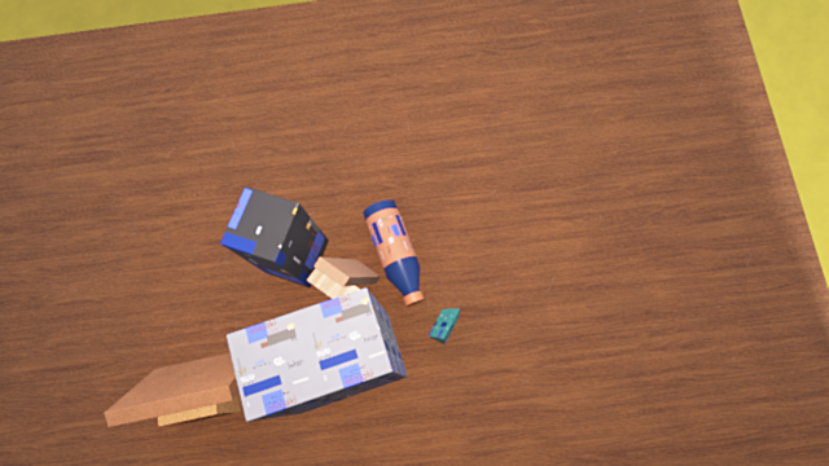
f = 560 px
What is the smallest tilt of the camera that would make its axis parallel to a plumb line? About 16°
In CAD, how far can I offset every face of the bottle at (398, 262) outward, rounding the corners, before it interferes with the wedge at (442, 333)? About 3.5 cm
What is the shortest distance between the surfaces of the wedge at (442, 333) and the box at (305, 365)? About 4.9 cm
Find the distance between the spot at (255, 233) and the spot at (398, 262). About 22.2 cm
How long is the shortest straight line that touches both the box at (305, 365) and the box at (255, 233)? About 8.1 cm
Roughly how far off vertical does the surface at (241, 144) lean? About 90°
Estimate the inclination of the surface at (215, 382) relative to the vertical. About 24°
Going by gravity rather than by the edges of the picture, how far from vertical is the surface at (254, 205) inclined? About 90°
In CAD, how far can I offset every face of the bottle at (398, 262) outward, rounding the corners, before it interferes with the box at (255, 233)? About 6.8 cm
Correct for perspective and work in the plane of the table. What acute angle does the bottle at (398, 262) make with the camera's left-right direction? About 69°
